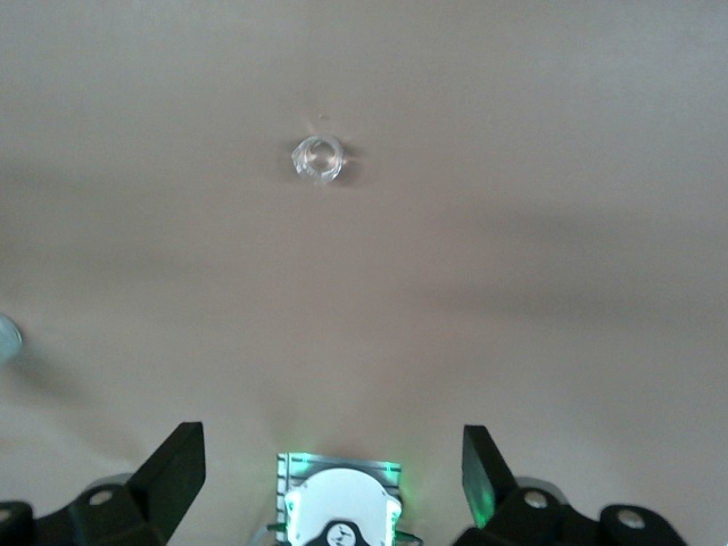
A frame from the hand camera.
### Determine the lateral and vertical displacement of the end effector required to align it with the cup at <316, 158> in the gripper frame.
4.4 cm left, 15.4 cm up

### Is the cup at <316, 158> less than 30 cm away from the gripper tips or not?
no

